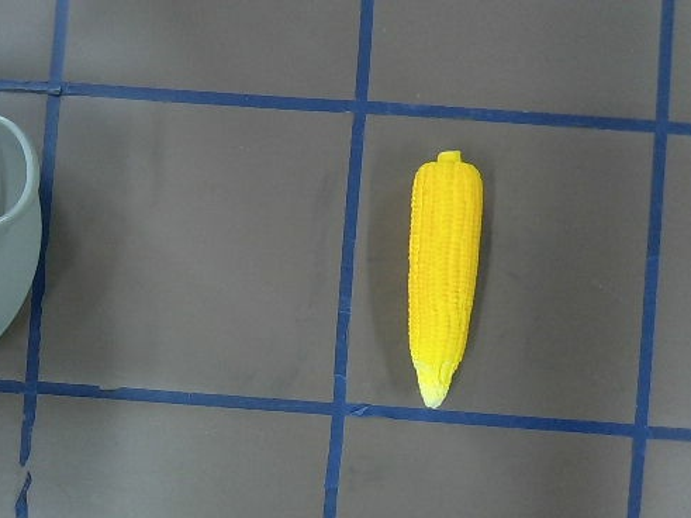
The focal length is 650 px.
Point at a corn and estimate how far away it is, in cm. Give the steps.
Location: (448, 189)
Edges: (439, 405), (448, 151)
Size in pixels = √((448 - 439)² + (405 - 151)²) = 254 px
Physical size ≈ 18.8 cm
Distance from the camera = focal length × physical size / size in pixels = 650 × 18.8 / 254 = 48.1 cm
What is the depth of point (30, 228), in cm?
46.5
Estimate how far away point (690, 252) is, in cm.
51.1
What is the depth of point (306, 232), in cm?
51.8
